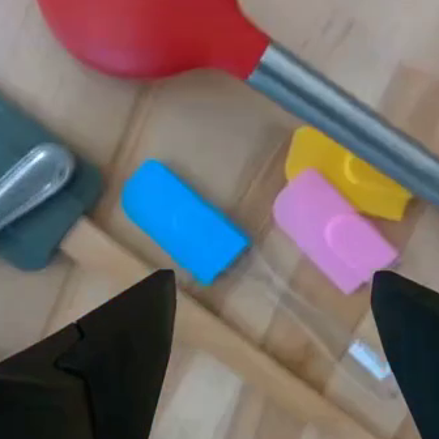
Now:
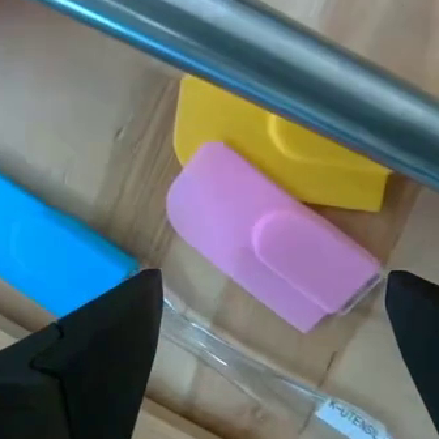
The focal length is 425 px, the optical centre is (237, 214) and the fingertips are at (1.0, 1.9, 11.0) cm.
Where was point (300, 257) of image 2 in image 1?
[352, 244]
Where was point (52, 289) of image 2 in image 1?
[190, 248]
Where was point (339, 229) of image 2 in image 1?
[376, 228]
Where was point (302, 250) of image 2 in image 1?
[354, 239]
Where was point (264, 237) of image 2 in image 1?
[333, 230]
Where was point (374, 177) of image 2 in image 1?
[400, 199]
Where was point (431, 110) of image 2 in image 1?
[438, 164]
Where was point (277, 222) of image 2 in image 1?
[342, 222]
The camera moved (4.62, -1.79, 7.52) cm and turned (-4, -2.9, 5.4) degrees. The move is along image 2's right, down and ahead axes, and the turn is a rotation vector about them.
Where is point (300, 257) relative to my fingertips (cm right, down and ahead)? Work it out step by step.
Match in image 1: (352, 244)
Lens distortion: small
Without the rotation = (352, 244) rotated by (4, 2.9, -5.4) degrees = (376, 202)
Parallax in x = 376 - 300 = 76 px
Pixels from centre = 376 - 237 = 139 px
Depth = (focal length · move right - pixels from centre · move ahead) / parallax = (425 · 4.62 - 139 · 7.52) / 76 = (1963.5 - 1045.28) / 76 = 918.22 / 76 = 12.1 cm
Right of the camera = (x - centre x) · depth / focal length = (300 - 237) · 12.1 / 425 = 1.8 cm
Down from the camera = (y - centre y) · depth / focal length = (257 - 214) · 12.1 / 425 = 1.2 cm
From the fingertips = (right, down, depth) - fingertips = (1.8, 1.2, 12.1) - (1.0, 1.9, 11.0) = (0.8, -0.7, 1.1) cm
Between the fingers? maybe
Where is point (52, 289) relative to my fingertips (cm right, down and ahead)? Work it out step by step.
Match in image 1: (190, 248)
Lens distortion: small
Without the rotation = (190, 248) rotated by (4, 2.9, -5.4) degrees = (214, 221)
Parallax in x = 214 - 52 = 162 px
Pixels from centre = 214 - 237 = -23 px
Depth = (focal length · move right - pixels from centre · move ahead) / parallax = (425 · 4.62 - (-23) · 7.52) / 162 = (1963.5 - (-172.96)) / 162 = 2136.46 / 162 = 13.2 cm
Right of the camera = (x - centre x) · depth / focal length = (52 - 237) · 13.2 / 425 = -5.7 cm
Down from the camera = (y - centre y) · depth / focal length = (289 - 214) · 13.2 / 425 = 2.3 cm
From the fingertips = (right, down, depth) - fingertips = (-5.7, 2.3, 13.2) - (1.0, 1.9, 11.0) = (-6.7, 0.4, 2.2) cm
Between the fingers? no
